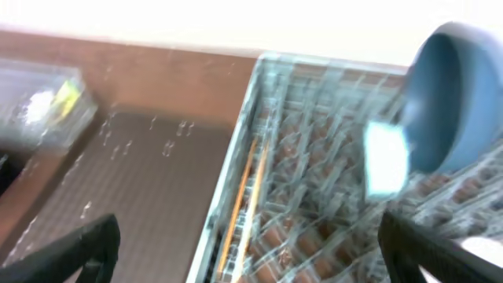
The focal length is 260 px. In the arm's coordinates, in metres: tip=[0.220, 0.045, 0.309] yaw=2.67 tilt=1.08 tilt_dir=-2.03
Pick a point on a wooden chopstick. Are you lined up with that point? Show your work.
Wooden chopstick: pixel (234, 215)
Spot straight below the gripper: below the picture
Offset right in the picture: about -0.029 m
Offset up in the picture: about 0.120 m
Picture right, in the arm's axes = (cos(yaw), sin(yaw)) = (cos(2.67), sin(2.67)) = (-0.891, 0.454)
Picture up, in the arm's axes = (-sin(yaw), cos(yaw)) = (-0.454, -0.891)
Move = offset right * picture right + offset up * picture up = -0.029 * (-0.891, 0.454) + 0.120 * (-0.454, -0.891) = (-0.029, -0.120) m
Target = tip + move = (0.220, 0.045) + (-0.029, -0.120) = (0.191, -0.075) m
Distance to move = sqrt((-0.029)^2 + (-0.120)^2) = 0.123 m
Lined up (within 0.02 m)? 0.123 >= 0.02, so no
